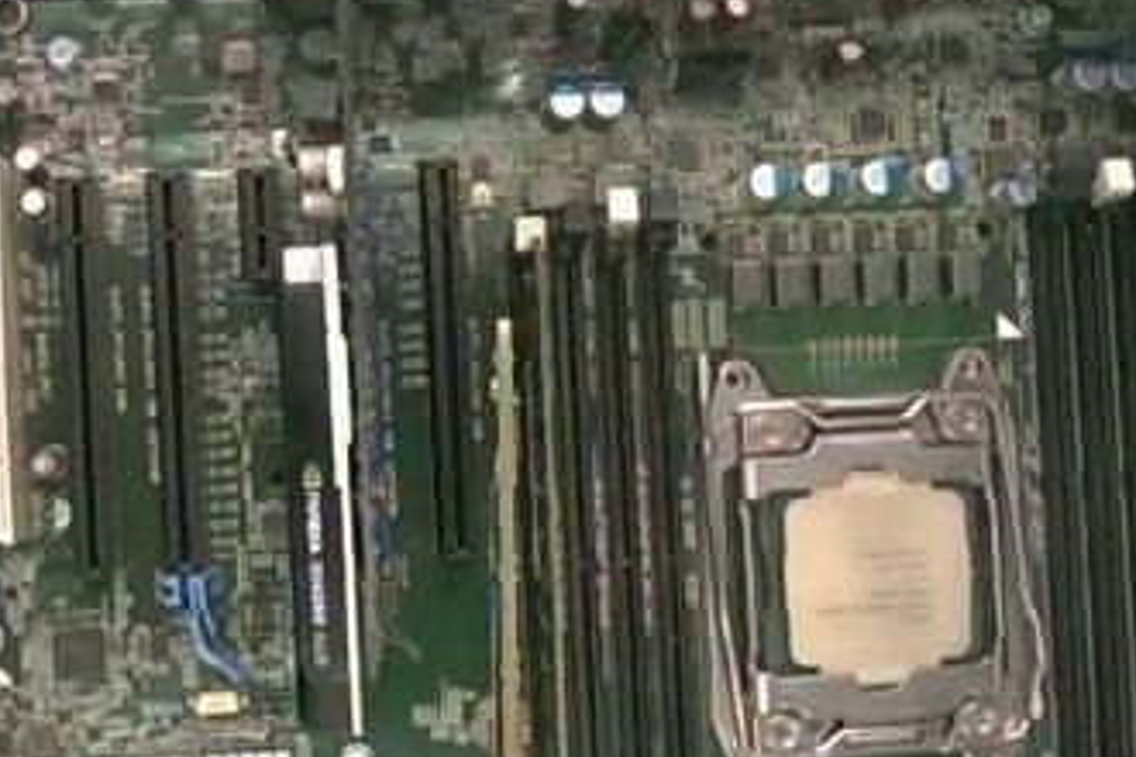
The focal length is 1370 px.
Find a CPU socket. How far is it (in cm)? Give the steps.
Position in the image: (869, 579)
Opposite edges: (855, 398), (882, 751)
Size in pixels = √((882 - 855)² + (751 - 398)²) = 354 px
Actual size ≈ 8.2 cm
Depth = focal length × actual size / size in pixels = 1370 × 8.2 / 354 = 31.7 cm
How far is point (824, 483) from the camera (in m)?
0.313
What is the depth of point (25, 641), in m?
0.310
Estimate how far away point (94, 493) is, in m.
0.303
